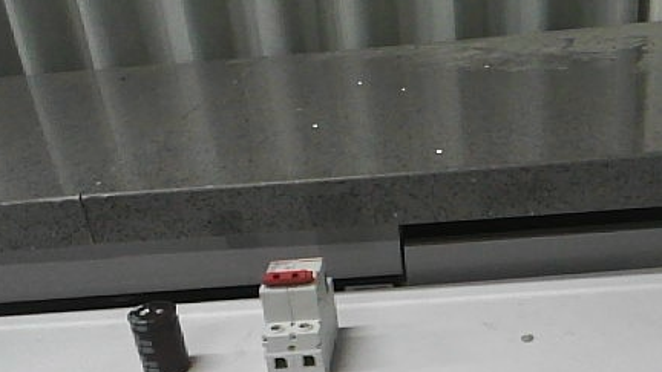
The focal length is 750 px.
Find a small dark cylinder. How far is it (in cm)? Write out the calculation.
Location: (155, 325)
Opposite edges: (137, 346), (181, 335)
Apparent size = √((181 - 137)² + (346 - 335)²) = 45 px
Physical size ≈ 2.8 cm
Depth = focal length × physical size / apparent size = 750 × 2.8 / 45 = 46.7 cm
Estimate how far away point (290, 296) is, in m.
0.459
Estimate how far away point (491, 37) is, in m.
0.996
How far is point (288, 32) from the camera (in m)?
1.007
